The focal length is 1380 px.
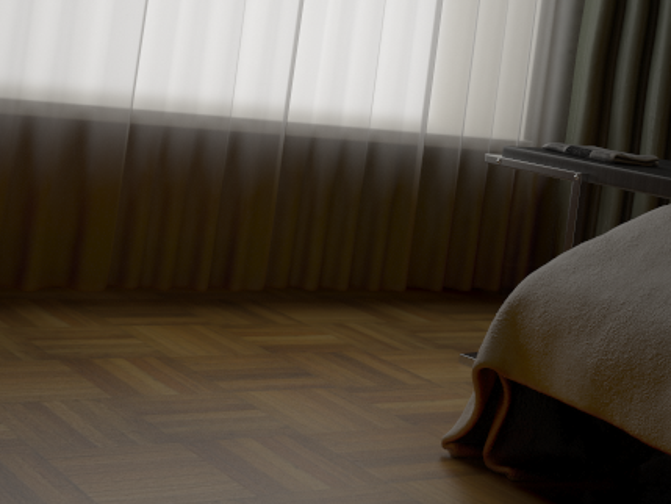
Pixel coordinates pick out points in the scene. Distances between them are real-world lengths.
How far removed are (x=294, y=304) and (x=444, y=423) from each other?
1.01 m

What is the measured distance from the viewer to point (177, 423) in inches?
100

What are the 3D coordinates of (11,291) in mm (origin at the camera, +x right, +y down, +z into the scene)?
(-792, 95, 3416)

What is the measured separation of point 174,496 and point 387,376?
993 mm

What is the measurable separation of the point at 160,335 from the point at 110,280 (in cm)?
33

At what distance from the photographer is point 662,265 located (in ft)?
7.77

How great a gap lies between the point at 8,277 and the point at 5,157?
0.30 meters

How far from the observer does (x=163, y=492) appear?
2.19 m

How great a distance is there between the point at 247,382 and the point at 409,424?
1.17 feet

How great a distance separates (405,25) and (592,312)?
162 cm

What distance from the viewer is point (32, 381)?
2686mm

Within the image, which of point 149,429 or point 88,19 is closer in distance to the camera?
point 149,429

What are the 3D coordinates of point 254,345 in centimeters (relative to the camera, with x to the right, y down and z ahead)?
(-19, 21, 322)

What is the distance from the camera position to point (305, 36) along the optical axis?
3613mm

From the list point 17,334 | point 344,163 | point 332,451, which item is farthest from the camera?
point 344,163

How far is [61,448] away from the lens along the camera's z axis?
91.7 inches

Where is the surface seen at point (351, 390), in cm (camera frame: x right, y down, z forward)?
(3, 28, 294)

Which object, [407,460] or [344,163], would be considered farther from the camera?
[344,163]

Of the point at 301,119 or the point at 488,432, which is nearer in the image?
the point at 488,432

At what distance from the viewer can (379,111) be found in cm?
381

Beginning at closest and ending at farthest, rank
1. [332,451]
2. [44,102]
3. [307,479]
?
[307,479] < [332,451] < [44,102]

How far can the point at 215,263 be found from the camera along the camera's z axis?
3.61 m

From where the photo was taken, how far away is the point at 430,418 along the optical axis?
2817 millimetres
